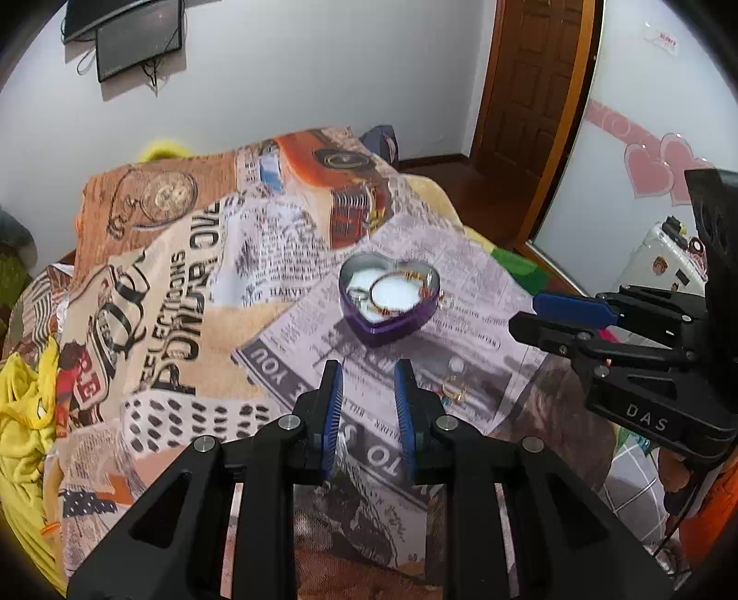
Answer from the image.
I'm curious how wide the purple heart-shaped tin is. Use m. -> 0.093
The wooden door is how far from the camera in m? -> 1.232
whats closer to the camera the blanket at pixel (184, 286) or the purple heart-shaped tin -> purple heart-shaped tin
